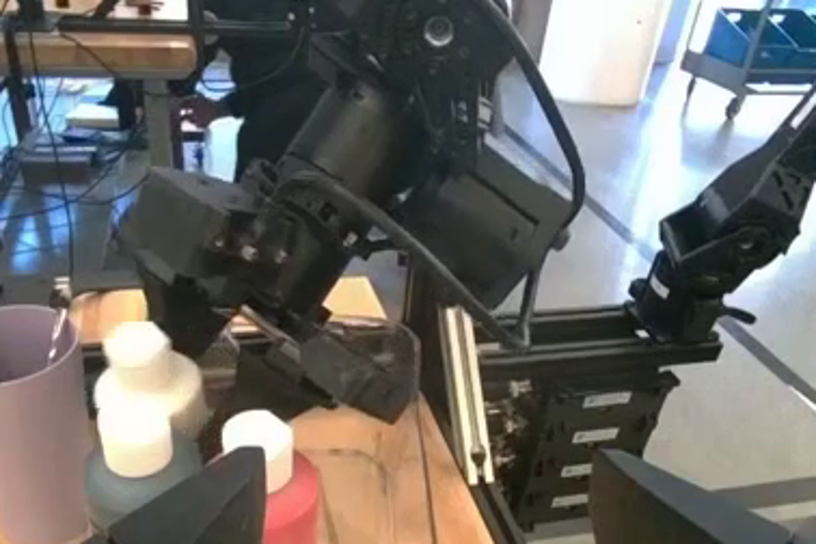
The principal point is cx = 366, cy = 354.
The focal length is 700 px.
How far is the white bottle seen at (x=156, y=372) from the fingertips along the camera's axes (x right, y down, z forward)? Express x, y, z in m as the signed offset from the fingertips to it.
Answer:
[-0.104, -0.011, 0.204]
